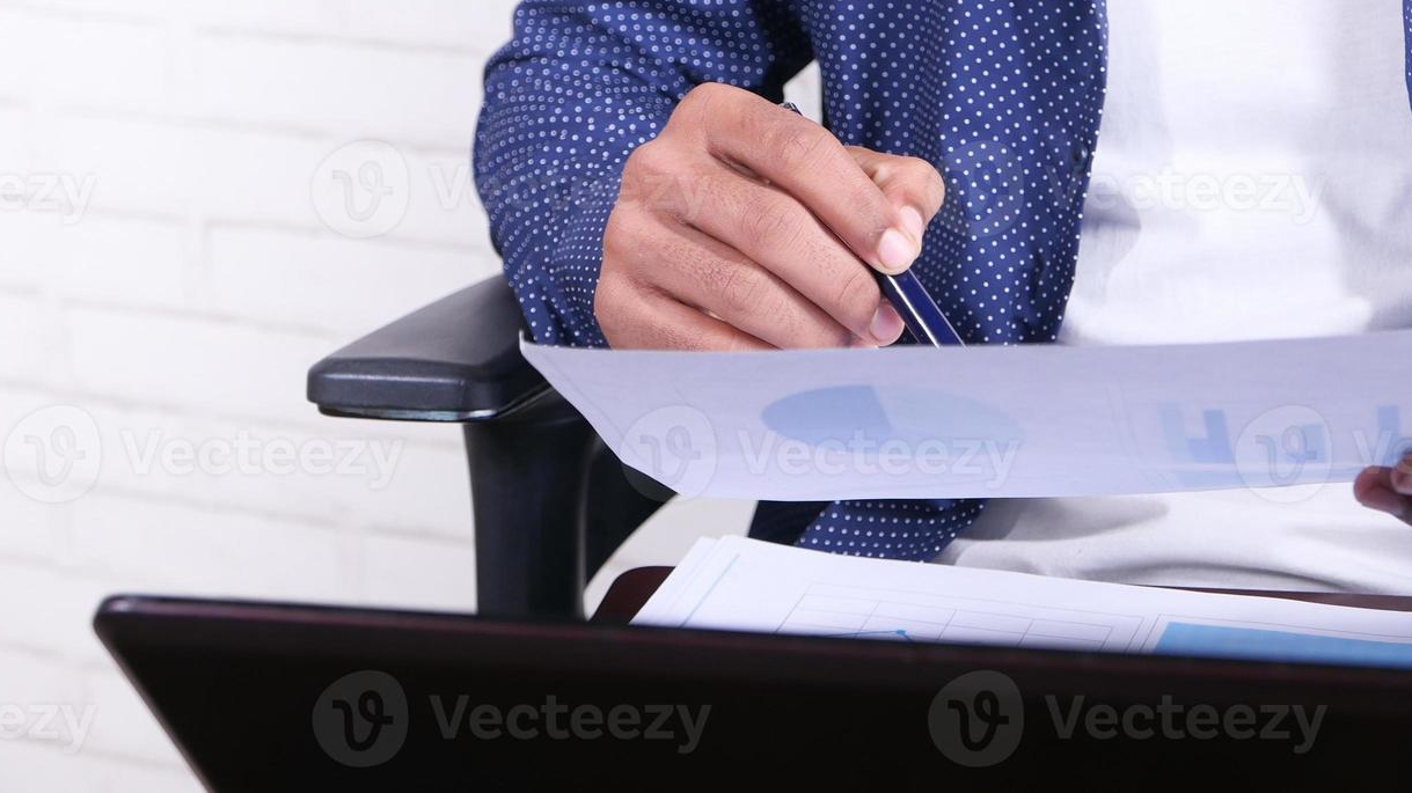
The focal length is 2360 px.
Question: Checking: how far is the black armrest from my camera right now? A rough figure will do.
Answer: 0.90 m.

Question: Could a parallel gripper set to 0.022 m close around the pen? Return a boolean.
Answer: True

